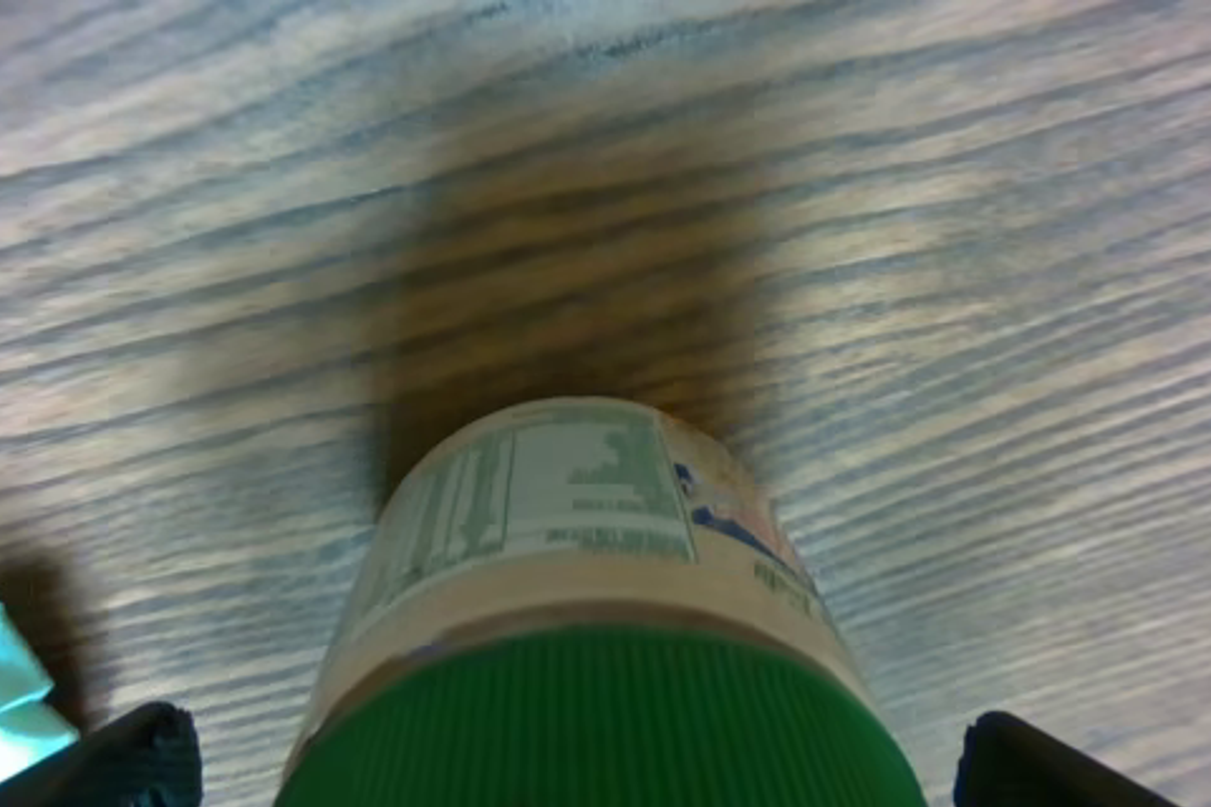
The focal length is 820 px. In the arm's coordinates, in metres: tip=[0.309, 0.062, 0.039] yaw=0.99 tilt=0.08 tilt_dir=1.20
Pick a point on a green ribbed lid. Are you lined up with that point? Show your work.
Green ribbed lid: pixel (596, 765)
Spot straight below the gripper: (565, 543)
Error right in the image ≈ -0.001 m
Error up in the image ≈ 0.023 m (measured parallel to the ground, though from here the point appears below the landing spot)
Image right, in the arm's axes = (cos(yaw), sin(yaw)) = (cos(0.99), sin(0.99)) = (0.549, 0.836)
Image up, in the arm's axes = (-sin(yaw), cos(yaw)) = (-0.836, 0.549)
Move = error right × image right + error up × image up = -0.001 × (0.549, 0.836) + 0.023 × (-0.836, 0.549) = (-0.020, 0.012) m
New position = tip + move = (0.309, 0.062) + (-0.020, 0.012) = (0.289, 0.074) m
Distance to move = √((-0.020)² + 0.012²) = 0.023 m
Lined up (within 0.02 m)? 0.023 ≥ 0.02, so no
